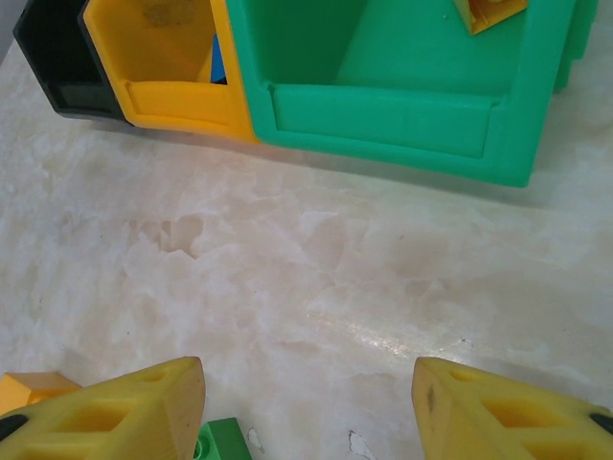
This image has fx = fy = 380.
<question>To get the black container @ (67, 67) more centred, should the arm rotate the camera a bit right?
1. no
2. yes</question>
<answer>1</answer>
<question>After a vertical flip (top swapped with bottom), which half of the image would the part of the orange-yellow bin @ (154, 43) be in, right or left?
1. right
2. left</question>
<answer>2</answer>
